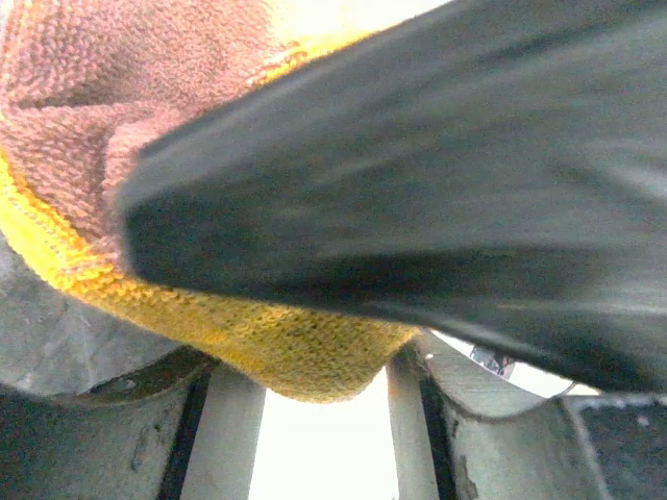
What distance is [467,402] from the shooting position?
65mm

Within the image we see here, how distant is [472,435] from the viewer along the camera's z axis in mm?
56

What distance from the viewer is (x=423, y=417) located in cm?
8.9

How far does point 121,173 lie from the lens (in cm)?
6.9

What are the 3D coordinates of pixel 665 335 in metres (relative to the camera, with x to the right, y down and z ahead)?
(0.036, 0.009, 0.047)

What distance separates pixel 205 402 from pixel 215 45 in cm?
7.2

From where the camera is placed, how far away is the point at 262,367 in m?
0.088

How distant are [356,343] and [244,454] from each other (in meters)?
0.058

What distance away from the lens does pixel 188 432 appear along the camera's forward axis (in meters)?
0.079

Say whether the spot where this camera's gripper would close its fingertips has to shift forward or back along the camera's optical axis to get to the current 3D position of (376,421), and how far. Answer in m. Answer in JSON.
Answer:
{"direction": "forward", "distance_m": 0.092}

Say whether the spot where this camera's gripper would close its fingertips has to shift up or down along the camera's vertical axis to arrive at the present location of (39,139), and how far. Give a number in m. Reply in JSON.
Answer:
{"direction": "up", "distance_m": 0.035}

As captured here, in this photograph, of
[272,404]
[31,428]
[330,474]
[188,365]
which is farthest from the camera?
[330,474]

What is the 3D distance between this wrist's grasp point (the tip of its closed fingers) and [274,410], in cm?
5.1

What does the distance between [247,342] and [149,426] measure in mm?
22

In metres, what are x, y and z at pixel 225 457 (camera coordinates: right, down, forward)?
(-0.025, 0.048, 0.103)

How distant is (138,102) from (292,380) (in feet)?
0.197

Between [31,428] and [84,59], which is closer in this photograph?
[31,428]

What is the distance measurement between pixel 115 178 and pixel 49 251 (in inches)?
0.55

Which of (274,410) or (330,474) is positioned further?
(330,474)

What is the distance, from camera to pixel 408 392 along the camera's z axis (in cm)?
10.7

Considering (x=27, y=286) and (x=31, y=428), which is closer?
(x=31, y=428)

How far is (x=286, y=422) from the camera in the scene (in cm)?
17.6

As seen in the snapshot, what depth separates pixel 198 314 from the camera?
0.072 meters

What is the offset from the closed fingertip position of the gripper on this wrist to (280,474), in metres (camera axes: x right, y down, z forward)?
(-0.019, 0.072, 0.031)

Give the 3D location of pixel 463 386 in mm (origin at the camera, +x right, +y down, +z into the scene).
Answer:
(22, 23, 76)

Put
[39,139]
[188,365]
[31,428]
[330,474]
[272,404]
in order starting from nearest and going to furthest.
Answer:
[31,428] → [39,139] → [188,365] → [272,404] → [330,474]

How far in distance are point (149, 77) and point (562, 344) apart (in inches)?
3.08
